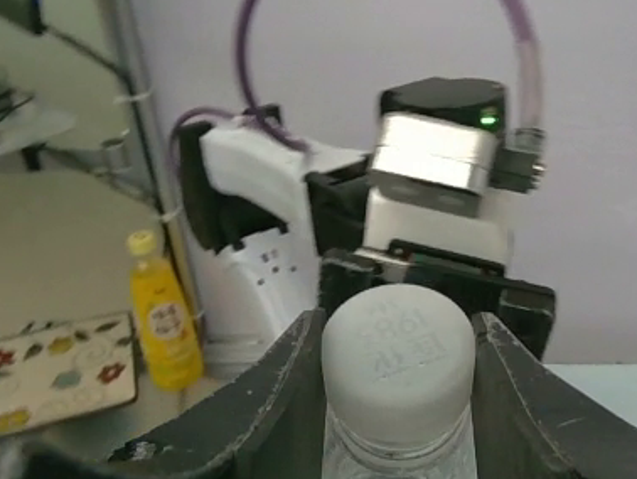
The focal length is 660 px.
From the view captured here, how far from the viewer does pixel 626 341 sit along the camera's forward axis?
0.897 metres

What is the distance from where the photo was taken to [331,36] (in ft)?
2.447

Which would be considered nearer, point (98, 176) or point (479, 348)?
point (479, 348)

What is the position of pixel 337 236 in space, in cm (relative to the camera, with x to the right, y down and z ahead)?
(1.2, -0.1, 37.9)

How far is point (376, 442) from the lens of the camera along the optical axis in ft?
0.446

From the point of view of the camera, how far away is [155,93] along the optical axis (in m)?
0.817

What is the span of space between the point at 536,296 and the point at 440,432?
129mm

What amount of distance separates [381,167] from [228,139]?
31.3 centimetres

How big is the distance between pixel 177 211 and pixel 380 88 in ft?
1.010

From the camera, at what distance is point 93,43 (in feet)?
2.529

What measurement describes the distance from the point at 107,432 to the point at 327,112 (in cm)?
47.8

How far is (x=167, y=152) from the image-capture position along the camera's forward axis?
2.773 ft

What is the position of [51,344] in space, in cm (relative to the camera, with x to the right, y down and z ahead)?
(-38.0, 15.2, 100.0)

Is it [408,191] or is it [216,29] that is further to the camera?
[216,29]

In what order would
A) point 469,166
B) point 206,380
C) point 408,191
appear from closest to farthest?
1. point 469,166
2. point 408,191
3. point 206,380

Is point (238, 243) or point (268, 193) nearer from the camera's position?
point (268, 193)

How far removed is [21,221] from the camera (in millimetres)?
1189

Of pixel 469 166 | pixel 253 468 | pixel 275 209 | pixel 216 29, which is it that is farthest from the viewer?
pixel 216 29

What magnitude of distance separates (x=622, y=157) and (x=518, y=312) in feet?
2.009

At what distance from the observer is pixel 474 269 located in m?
0.258

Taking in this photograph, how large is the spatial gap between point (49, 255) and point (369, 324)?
107.3cm

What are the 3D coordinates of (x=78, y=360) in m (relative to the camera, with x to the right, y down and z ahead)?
(-0.331, 0.168, 0.964)

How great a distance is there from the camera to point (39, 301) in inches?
42.64
